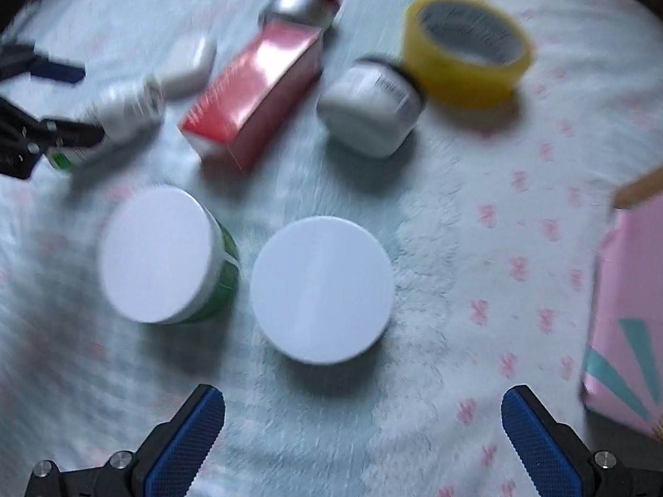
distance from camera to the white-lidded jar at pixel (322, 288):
15 cm
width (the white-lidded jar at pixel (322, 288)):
7 cm
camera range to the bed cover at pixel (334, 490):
17 cm
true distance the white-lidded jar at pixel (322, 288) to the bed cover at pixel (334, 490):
12 cm
